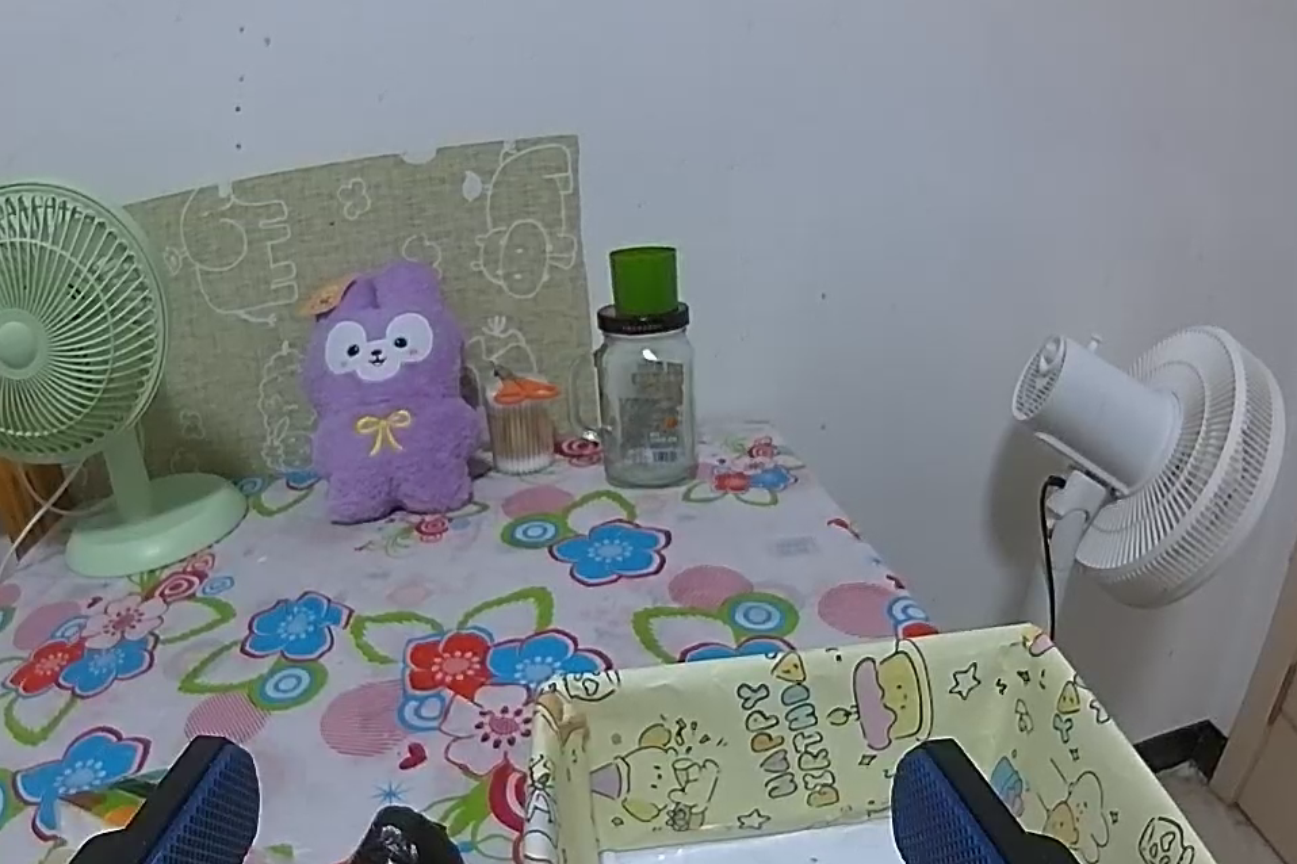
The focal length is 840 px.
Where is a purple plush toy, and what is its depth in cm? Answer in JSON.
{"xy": [379, 374], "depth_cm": 65.0}
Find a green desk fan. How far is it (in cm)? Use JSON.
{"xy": [34, 294], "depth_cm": 47.6}
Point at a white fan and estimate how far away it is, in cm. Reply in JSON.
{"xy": [1177, 440], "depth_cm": 62.5}
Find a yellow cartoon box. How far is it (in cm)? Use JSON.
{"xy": [794, 740], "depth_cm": 29.7}
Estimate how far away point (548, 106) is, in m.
0.671
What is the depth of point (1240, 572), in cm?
94.4
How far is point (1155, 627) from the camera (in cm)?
98.2
